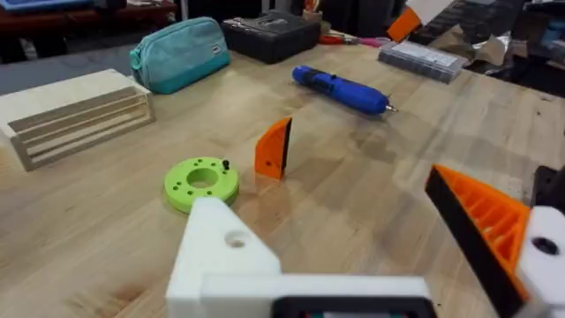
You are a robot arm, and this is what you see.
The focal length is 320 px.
- point-to-point distance the green disc at x=199, y=177–the teal pouch at x=181, y=53: 31cm
- the blue screwdriver long side: 22cm
- farthest of the green disc and the blue screwdriver: The blue screwdriver
- width across the blue screwdriver: 4cm
- depth reading for the teal pouch: 60cm
